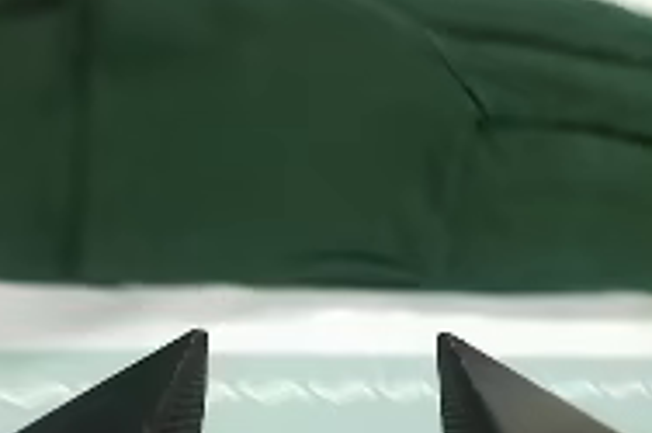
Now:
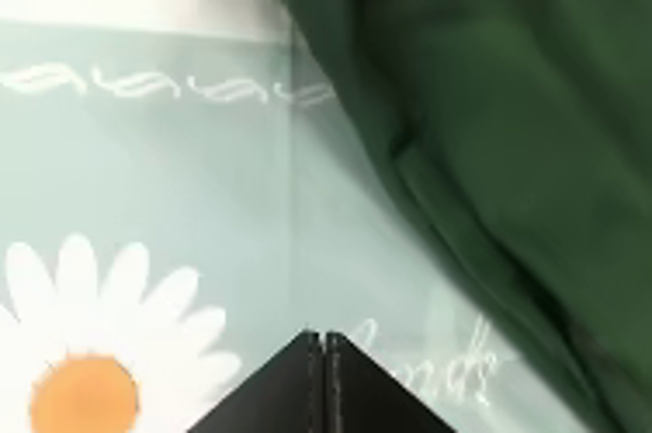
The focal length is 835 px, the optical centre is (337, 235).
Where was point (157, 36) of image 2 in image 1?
[296, 356]
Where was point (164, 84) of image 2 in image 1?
[299, 393]
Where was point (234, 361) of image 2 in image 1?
out of view
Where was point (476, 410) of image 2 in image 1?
out of view
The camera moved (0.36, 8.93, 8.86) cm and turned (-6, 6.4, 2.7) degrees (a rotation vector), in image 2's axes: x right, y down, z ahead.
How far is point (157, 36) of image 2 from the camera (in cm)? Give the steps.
In image 1: (296, 356)
Lens distortion: small
Corrected for the turn = (296, 356) rotated by (6, -6.4, -2.7) degrees = (206, 273)
Disparity in y = 273 - 36 = 237 px
Pixels from centre = 273 - 235 = 38 px
Depth = (focal length × move down - pixels from centre × move ahead) / disparity = (835 × 8.93 - 38 × 8.86) / 237 = (7456.55 - 336.68) / 237 = 7119.87 / 237 = 30.0 cm
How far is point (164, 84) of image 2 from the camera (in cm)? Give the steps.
In image 1: (299, 393)
Lens distortion: small
Corrected for the turn = (299, 393) rotated by (6, -6.4, -2.7) degrees = (211, 309)
Disparity in y = 309 - 84 = 225 px
Pixels from centre = 309 - 235 = 74 px
Depth = (focal length × move down - pixels from centre × move ahead) / disparity = (835 × 8.93 - 74 × 8.86) / 225 = (7456.55 - 655.64) / 225 = 6800.91 / 225 = 30.2 cm
